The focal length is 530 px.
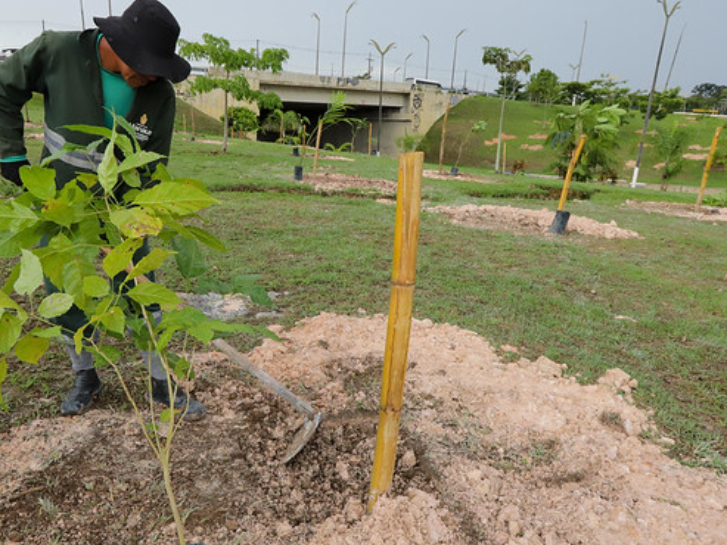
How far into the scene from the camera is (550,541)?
2121 mm

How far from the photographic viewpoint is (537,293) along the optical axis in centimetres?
557

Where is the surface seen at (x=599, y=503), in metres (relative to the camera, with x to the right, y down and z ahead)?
(1.02, 1.02, 2.39)

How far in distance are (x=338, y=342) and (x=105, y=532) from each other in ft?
7.14

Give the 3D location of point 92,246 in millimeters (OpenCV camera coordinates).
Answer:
(-632, -60, 1188)

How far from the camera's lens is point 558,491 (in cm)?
249

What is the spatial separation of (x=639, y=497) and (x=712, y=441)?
2.86 ft

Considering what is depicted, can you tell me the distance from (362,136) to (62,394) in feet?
148

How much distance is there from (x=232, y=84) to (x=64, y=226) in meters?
16.6

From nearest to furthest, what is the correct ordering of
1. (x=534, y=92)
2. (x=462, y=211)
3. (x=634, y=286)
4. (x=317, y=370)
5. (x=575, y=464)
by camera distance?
(x=575, y=464) → (x=317, y=370) → (x=634, y=286) → (x=462, y=211) → (x=534, y=92)

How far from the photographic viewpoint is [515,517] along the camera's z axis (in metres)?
2.23

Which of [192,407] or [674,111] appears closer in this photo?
[192,407]

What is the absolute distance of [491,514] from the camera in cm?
226

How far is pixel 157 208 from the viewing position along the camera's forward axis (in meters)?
1.18

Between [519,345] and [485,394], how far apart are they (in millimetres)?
983

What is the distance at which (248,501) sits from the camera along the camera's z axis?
86.2 inches

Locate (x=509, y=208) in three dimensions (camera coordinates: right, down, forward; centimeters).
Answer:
(268, -116, 1052)

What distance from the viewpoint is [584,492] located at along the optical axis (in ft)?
8.13

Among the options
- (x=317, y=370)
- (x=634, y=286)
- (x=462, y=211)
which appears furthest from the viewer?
(x=462, y=211)

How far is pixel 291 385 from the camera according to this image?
10.5 ft

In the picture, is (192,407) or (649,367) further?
(649,367)

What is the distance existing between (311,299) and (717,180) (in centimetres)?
3504

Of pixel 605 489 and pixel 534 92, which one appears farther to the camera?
pixel 534 92
